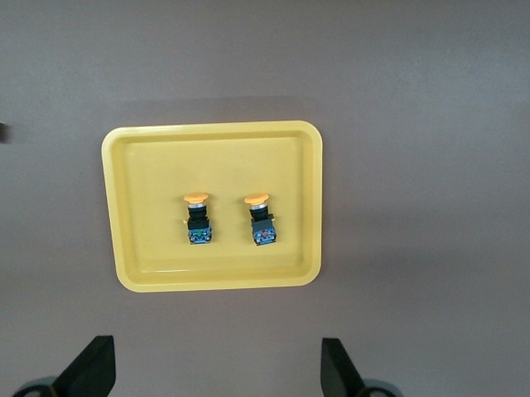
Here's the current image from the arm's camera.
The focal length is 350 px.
What distance is the yellow tray at x=226, y=163 from the camera at?
Answer:
The depth is 56.1 cm.
